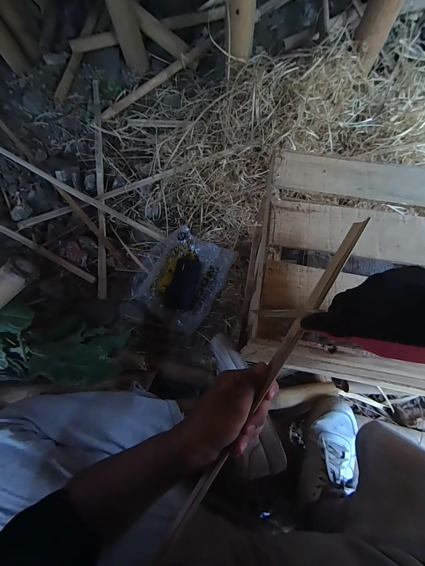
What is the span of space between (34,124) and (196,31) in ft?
2.65

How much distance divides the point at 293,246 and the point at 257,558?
0.44 m

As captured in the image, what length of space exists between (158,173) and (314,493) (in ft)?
3.15

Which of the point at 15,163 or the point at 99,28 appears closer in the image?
the point at 15,163

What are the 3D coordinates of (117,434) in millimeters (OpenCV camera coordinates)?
(-172, 275, 416)

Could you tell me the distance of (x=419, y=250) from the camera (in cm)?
34.5

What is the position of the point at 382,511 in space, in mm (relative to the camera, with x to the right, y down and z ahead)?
(214, 287, 289)

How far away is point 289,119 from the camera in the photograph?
2.416ft

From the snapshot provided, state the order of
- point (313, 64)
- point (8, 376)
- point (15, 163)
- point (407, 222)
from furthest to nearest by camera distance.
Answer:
point (15, 163)
point (313, 64)
point (8, 376)
point (407, 222)

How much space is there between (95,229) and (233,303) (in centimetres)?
53.3

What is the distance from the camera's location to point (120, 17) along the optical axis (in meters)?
0.82

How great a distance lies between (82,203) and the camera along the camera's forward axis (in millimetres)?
811

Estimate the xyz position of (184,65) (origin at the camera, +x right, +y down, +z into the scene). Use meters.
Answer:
(-0.112, -0.876, 0.927)

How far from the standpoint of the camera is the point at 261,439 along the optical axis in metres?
0.44

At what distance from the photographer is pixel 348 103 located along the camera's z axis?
77.3 cm

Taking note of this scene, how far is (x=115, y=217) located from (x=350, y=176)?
0.69 metres

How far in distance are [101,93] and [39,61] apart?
30.2 centimetres

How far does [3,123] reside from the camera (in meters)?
0.88

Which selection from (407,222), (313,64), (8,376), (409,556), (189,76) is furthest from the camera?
(189,76)

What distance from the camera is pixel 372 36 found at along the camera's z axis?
2.419ft

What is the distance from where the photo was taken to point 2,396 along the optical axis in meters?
0.56

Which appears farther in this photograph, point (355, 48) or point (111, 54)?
point (111, 54)

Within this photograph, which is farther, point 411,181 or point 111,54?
point 111,54
